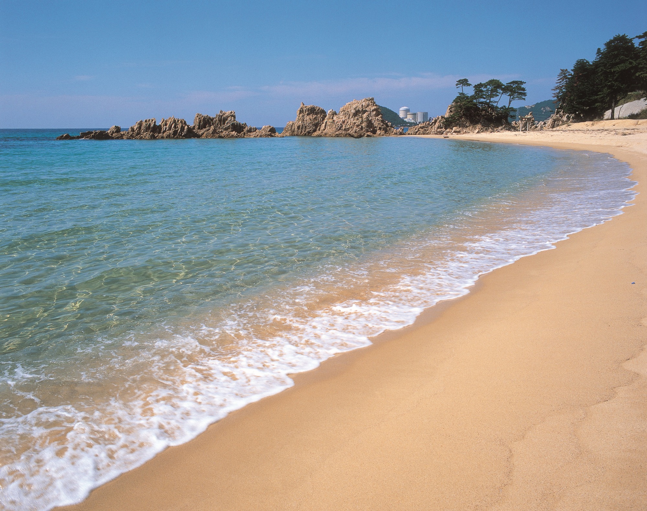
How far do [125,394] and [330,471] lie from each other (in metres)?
2.18

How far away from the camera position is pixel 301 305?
5.40 metres

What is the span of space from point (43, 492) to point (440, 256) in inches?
258

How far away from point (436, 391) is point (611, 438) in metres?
1.22

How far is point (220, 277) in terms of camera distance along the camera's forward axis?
21.0 ft

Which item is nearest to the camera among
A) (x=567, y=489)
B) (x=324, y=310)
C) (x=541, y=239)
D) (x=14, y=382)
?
(x=567, y=489)

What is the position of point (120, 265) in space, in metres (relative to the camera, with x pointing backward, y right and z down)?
(-6.88, -3.70, 0.18)

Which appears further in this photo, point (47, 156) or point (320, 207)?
point (47, 156)

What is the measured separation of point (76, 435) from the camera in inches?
120

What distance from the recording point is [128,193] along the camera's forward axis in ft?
47.1

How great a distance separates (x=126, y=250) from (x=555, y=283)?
772 cm

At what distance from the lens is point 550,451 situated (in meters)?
2.51

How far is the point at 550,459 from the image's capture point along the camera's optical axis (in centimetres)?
245

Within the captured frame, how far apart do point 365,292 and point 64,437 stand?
394cm

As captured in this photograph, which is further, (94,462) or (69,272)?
(69,272)

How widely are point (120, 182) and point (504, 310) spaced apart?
17.6 metres

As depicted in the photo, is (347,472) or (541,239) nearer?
(347,472)

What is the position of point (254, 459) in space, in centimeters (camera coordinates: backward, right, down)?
(-273, -50, 148)

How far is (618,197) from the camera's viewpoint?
12.1 metres

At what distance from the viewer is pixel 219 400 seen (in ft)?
11.4

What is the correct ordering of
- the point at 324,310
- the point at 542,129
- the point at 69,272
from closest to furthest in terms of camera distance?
the point at 324,310 < the point at 69,272 < the point at 542,129

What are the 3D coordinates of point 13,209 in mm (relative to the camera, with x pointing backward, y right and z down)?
(-11508, -9437, -1414)

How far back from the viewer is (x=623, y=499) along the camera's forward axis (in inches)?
83.8
